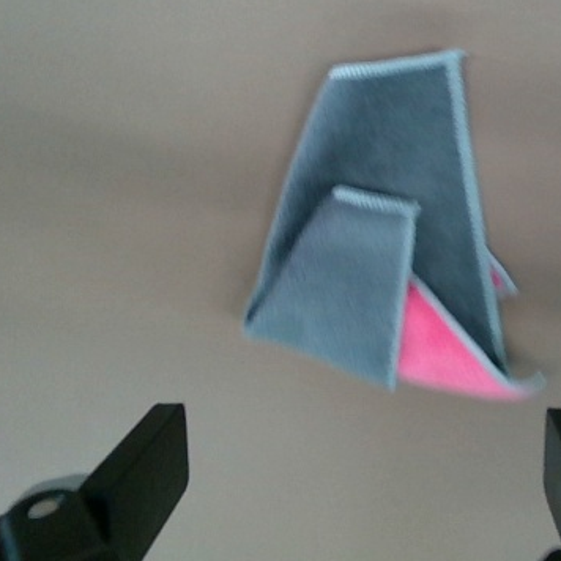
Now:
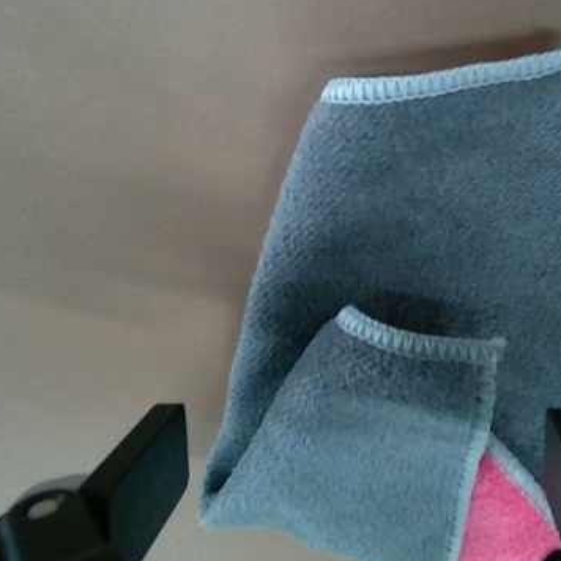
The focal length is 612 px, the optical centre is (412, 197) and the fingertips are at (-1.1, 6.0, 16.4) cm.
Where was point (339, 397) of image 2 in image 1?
[333, 237]
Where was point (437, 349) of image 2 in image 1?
[385, 206]
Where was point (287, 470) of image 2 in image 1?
[302, 285]
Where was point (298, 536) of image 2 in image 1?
[303, 339]
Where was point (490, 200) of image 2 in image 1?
[412, 133]
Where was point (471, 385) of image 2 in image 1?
[403, 228]
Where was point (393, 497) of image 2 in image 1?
[359, 303]
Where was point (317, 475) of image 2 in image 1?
[319, 288]
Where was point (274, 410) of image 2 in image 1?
[296, 249]
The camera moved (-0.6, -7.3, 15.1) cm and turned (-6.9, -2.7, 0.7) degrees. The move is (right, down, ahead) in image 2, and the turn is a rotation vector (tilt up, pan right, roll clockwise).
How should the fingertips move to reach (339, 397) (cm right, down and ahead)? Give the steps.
In image 1: (333, 237)
Lens distortion: small
With the camera's turn undone = (333, 237) rotated by (6.9, 2.7, -0.7) degrees = (362, 164)
Shift in y = 164 - 397 = -233 px
Pixels from centre = 164 - 197 = -33 px
Depth = (focal length * move down - pixels from centre * move ahead) / shift = (612 * (-7.3) - (-33) * 15.1) / (-233) = (-4467.6 - (-498.3)) / (-233) = -3969.3 / (-233) = 17.0 cm
Right of the camera = (x - centre x) * depth / focal length = (339 - 412) * 17.0 / 612 = -2.0 cm
Down from the camera = (y - centre y) * depth / focal length = (397 - 197) * 17.0 / 612 = 5.6 cm
From the fingertips = (right, down, depth) - fingertips = (-2.0, 5.6, 17.0) - (-1.1, 6.0, 16.4) = (-0.9, -0.4, 0.6) cm
Is that point where the fingertips would close? maybe
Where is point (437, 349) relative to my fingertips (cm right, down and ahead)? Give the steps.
In image 1: (385, 206)
Lens distortion: small
With the camera's turn undone = (385, 206) rotated by (6.9, 2.7, -0.7) degrees = (413, 132)
Shift in y = 132 - 349 = -217 px
Pixels from centre = 132 - 197 = -65 px
Depth = (focal length * move down - pixels from centre * move ahead) / shift = (612 * (-7.3) - (-65) * 15.1) / (-217) = (-4467.6 - (-981.5)) / (-217) = -3486.1 / (-217) = 16.1 cm
Right of the camera = (x - centre x) * depth / focal length = (437 - 412) * 16.1 / 612 = 0.7 cm
Down from the camera = (y - centre y) * depth / focal length = (349 - 197) * 16.1 / 612 = 4.0 cm
From the fingertips = (right, down, depth) - fingertips = (0.7, 4.0, 16.1) - (-1.1, 6.0, 16.4) = (1.8, -2.0, -0.3) cm
Is that point where the fingertips would close? no
